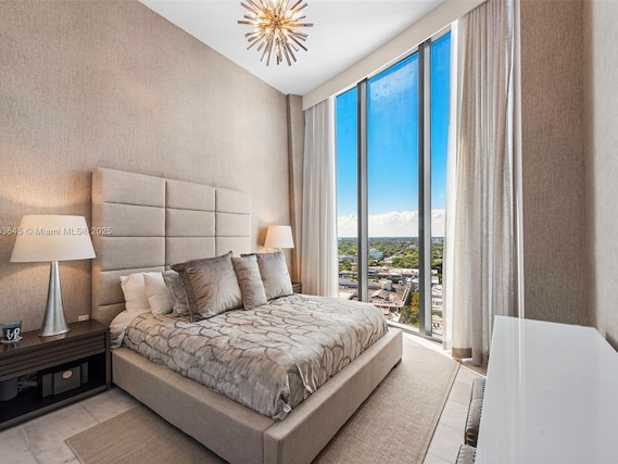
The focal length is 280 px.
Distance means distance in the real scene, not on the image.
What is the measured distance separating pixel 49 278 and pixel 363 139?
3513mm

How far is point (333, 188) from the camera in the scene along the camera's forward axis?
4.09 m

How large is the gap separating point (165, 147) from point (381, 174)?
2523 millimetres

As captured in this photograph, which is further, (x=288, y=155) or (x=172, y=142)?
(x=288, y=155)

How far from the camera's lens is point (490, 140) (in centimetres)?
241

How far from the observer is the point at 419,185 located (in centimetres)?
314

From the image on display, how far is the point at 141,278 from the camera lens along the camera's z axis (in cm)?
249

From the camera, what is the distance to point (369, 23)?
293cm

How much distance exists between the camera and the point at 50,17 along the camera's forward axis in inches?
88.7

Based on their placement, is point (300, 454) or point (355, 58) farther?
point (355, 58)

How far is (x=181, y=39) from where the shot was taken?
3.12 m

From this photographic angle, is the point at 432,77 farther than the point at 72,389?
Yes

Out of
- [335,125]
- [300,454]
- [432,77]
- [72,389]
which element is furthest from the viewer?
[335,125]

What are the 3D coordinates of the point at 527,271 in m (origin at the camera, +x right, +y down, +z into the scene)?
(1.22, 0.22, 1.52)

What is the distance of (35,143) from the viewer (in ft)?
7.15

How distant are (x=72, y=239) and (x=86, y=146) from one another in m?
0.90

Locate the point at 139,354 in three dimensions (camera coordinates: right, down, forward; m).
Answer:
(-1.22, 0.89, 2.10)

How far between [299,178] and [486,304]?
121 inches

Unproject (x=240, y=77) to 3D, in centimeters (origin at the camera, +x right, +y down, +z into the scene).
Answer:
(-88, -202, 374)

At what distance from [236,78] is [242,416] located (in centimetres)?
372

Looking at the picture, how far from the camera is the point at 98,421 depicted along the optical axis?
73.4 inches

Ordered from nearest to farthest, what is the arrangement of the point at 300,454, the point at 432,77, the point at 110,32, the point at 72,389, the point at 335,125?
the point at 300,454 < the point at 72,389 < the point at 110,32 < the point at 432,77 < the point at 335,125

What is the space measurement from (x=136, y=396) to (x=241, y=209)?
2210 millimetres
